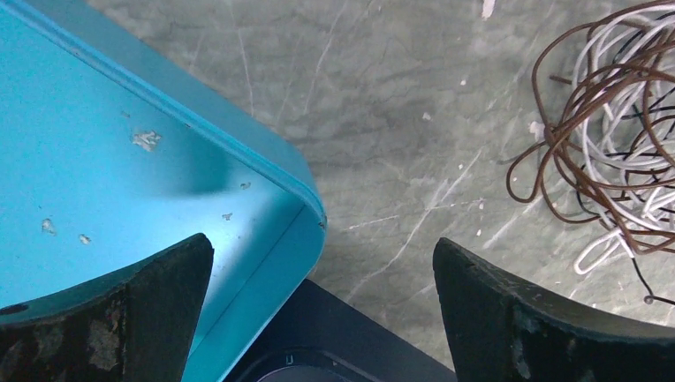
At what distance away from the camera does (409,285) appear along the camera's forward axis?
8.51 inches

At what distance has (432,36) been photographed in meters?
0.17

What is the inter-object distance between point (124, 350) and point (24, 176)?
0.12 meters

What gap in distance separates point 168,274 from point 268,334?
64 mm

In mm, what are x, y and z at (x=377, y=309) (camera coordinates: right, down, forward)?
(23, 68, 218)

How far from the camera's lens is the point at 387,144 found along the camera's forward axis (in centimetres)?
18.5

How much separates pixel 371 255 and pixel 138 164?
12.2 centimetres

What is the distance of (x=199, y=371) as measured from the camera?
170mm

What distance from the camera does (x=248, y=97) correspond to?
166mm

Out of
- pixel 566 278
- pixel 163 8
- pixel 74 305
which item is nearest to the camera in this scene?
pixel 74 305

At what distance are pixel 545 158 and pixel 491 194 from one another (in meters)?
0.03

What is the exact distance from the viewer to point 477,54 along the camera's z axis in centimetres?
17.7

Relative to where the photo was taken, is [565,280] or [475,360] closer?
[475,360]

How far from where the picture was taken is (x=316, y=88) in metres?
0.17

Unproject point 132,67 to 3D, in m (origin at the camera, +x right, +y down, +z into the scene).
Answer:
(-0.060, -0.036, 0.111)

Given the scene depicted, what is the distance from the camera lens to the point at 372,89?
0.572ft

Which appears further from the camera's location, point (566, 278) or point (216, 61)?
point (566, 278)

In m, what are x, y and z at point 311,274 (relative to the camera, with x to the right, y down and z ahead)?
(-0.014, 0.045, 0.203)

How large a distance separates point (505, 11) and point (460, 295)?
0.434 ft

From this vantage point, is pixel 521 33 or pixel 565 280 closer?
pixel 521 33

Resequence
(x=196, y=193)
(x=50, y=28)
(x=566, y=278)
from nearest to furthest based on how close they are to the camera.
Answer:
(x=50, y=28)
(x=196, y=193)
(x=566, y=278)

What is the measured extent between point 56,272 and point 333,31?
16.9 cm

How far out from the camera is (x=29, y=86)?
0.15m
